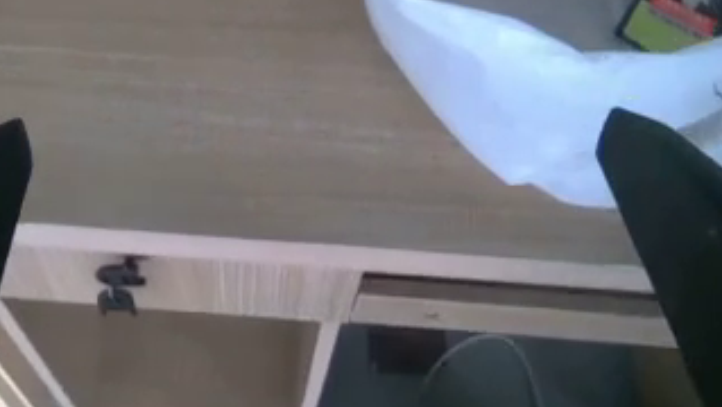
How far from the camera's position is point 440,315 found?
0.541 m

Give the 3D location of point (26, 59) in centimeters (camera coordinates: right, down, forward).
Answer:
(-21.5, -9.2, 45.3)

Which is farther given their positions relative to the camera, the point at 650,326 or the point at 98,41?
the point at 650,326

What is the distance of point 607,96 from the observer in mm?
374

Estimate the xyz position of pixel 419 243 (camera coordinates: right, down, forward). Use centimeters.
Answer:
(3.0, 2.2, 42.7)

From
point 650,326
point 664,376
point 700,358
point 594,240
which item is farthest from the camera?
point 664,376

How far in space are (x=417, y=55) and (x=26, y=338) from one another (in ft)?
1.509

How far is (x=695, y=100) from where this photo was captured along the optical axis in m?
0.403

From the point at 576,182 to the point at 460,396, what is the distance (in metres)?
0.756

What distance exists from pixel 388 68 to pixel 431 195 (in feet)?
0.322

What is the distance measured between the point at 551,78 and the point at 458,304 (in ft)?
0.664

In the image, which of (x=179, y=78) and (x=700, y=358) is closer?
(x=700, y=358)

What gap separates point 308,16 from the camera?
507 millimetres

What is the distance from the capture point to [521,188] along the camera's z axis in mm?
457

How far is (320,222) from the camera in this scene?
424 millimetres

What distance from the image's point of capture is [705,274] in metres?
0.109

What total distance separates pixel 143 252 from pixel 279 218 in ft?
0.266

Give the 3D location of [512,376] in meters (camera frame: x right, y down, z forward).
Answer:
(0.212, 0.252, 1.151)

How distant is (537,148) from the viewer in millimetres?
397

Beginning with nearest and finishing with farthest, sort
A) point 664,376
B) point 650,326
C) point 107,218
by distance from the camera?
point 107,218 < point 650,326 < point 664,376

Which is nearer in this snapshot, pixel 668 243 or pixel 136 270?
pixel 668 243

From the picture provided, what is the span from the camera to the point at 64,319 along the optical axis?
780 millimetres

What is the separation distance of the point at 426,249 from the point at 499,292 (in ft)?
0.394
